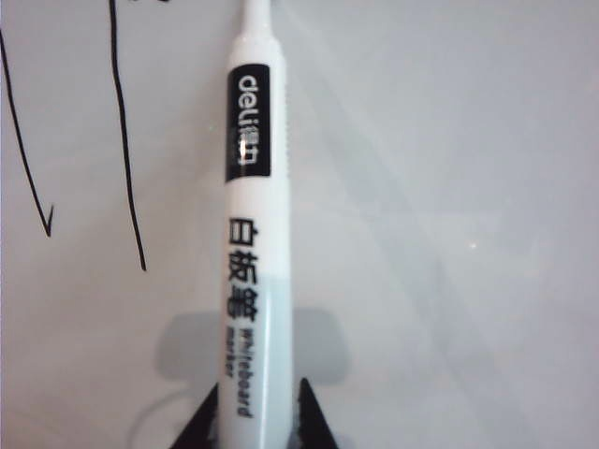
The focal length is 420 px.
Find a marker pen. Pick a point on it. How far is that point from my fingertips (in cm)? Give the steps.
Where the fingertips would meet: at (265, 388), depth ~ 9.6 cm
Marker pen: at (255, 235), depth ~ 8.7 cm
Ahead = object depth - fingertip depth = 8.7 - 9.6 = -0.9 cm
Right of the fingertips ~ -0.1 cm
Down from the fingertips ~ -3.5 cm
Total distance = sqrt(ahead**2 + right**2 + down**2) = sqrt((-0.9)**2 + (-0.1)**2 + (-3.5)**2) = 3.6 cm
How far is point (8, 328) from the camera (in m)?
0.242
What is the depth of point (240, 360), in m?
0.081
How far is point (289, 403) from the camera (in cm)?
8.3
